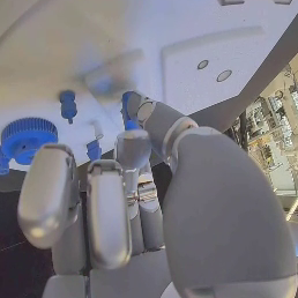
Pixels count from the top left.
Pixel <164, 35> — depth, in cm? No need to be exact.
Pixel <164, 35> sits 11 centimetres from the camera.
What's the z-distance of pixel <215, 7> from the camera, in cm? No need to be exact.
From where the picture was taken, pixel <215, 7> is about 9 centimetres away.
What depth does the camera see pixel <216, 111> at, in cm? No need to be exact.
In this image, the depth of pixel <216, 111> is roughly 32 centimetres.
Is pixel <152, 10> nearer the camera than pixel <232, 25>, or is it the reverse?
Of pixel <152, 10> and pixel <232, 25>, the lower depth value goes to pixel <152, 10>.
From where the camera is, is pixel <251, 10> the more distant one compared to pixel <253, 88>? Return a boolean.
false
